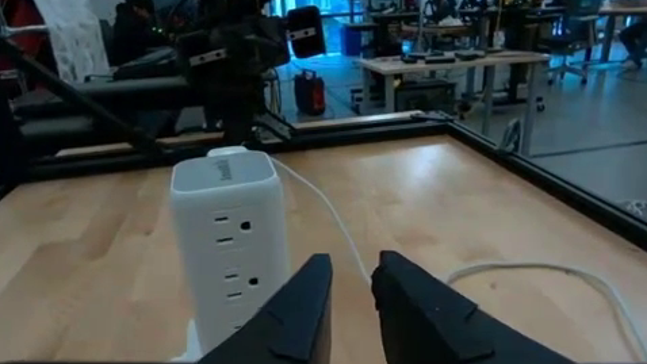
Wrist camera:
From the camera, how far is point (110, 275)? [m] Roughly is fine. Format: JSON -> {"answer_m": 0.4}
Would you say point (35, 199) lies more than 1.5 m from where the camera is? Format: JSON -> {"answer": false}
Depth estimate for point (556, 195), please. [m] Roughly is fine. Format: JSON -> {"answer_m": 0.5}
